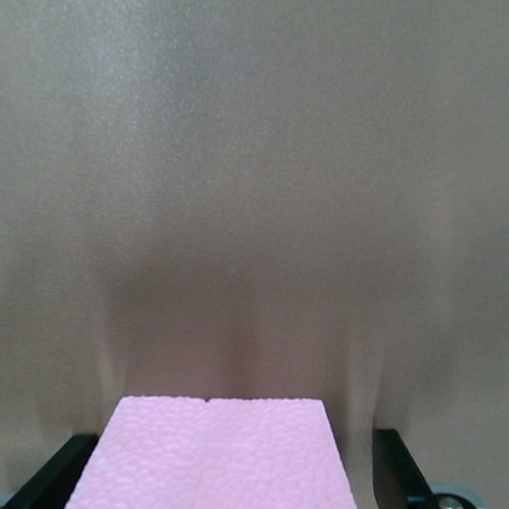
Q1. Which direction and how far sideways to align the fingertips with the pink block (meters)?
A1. left: 0.006 m

